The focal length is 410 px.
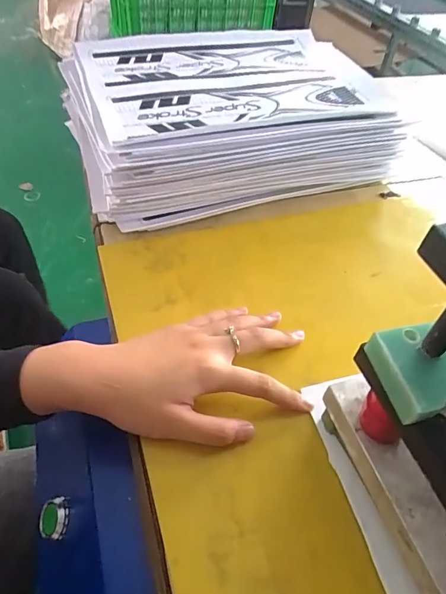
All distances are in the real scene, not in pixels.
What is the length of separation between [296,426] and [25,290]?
23.80 inches

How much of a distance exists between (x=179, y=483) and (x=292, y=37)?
57.2 centimetres

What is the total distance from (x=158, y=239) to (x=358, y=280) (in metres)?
0.201

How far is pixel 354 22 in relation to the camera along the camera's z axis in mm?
2261

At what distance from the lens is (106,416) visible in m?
0.270

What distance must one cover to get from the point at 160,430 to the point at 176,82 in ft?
1.209

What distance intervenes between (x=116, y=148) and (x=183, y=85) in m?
0.148

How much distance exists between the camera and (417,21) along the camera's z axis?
6.604 ft

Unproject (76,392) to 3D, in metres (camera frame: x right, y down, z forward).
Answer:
(-0.096, 0.062, 0.267)

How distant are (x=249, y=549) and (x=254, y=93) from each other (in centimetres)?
43.2

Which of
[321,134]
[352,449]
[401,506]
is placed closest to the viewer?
[401,506]

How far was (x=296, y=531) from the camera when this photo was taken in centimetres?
24.9

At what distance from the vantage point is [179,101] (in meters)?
0.426

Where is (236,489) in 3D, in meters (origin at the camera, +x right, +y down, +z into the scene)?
(0.009, 0.123, 0.262)

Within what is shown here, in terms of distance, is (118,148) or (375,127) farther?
(375,127)

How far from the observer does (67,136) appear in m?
2.281

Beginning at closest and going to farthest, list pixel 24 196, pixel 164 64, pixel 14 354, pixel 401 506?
pixel 401 506, pixel 14 354, pixel 164 64, pixel 24 196

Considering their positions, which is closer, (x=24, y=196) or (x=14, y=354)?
(x=14, y=354)

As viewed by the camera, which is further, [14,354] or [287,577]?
[14,354]

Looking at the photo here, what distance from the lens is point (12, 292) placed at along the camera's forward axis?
71.5cm

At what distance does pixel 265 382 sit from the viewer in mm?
282

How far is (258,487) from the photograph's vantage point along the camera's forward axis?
0.264 m

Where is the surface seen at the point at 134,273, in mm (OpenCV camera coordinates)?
(-81, -22, 377)
